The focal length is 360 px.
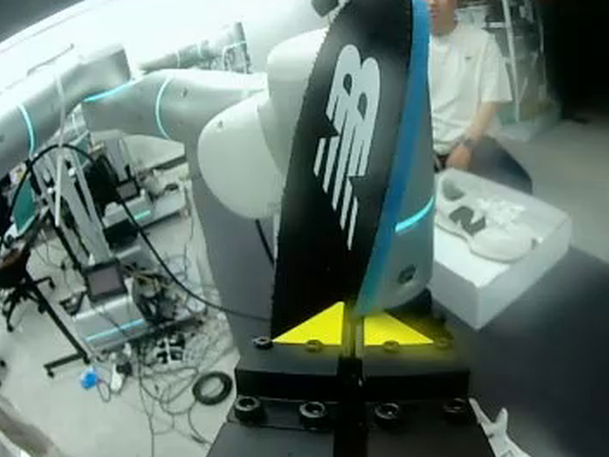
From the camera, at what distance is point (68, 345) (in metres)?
1.94

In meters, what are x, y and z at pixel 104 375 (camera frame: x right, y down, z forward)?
(-1.133, 0.850, 1.708)

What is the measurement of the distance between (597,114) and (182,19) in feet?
16.41

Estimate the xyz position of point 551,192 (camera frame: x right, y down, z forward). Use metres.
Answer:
(1.689, -0.199, 2.095)

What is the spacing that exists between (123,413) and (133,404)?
79 mm

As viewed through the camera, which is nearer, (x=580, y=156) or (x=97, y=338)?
(x=97, y=338)

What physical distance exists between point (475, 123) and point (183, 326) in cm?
176.6

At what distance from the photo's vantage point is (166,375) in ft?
5.44

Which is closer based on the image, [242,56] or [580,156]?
[242,56]

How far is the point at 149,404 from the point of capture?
1518 mm

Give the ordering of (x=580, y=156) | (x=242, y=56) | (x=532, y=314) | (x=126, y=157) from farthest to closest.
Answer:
(x=126, y=157), (x=580, y=156), (x=242, y=56), (x=532, y=314)

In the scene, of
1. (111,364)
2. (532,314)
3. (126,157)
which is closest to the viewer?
(532,314)

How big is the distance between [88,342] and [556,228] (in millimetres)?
2200

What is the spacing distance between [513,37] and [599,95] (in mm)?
1635

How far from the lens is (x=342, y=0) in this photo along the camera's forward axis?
4016 millimetres

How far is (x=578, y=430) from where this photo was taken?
340mm

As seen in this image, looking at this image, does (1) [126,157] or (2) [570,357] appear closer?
(2) [570,357]

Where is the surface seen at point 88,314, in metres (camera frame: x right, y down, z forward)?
(-1.189, 0.509, 1.717)

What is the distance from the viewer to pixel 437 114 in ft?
4.71

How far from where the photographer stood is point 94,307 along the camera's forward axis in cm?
175.0

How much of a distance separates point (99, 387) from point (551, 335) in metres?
2.05

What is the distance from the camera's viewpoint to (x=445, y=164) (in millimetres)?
1481

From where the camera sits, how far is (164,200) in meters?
3.75
